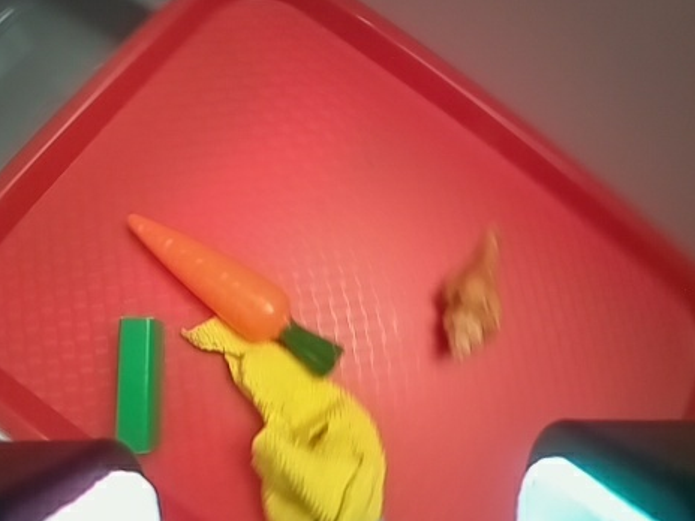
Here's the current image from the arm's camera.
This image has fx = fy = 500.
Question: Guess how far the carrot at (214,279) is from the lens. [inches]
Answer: 9.8 in

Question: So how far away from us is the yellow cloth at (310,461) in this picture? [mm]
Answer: 232 mm

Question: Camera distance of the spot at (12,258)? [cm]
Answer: 24.7 cm

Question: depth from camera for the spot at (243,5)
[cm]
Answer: 31.2 cm

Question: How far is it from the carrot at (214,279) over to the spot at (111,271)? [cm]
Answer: 5.9 cm

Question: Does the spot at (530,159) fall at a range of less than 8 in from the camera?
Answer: no

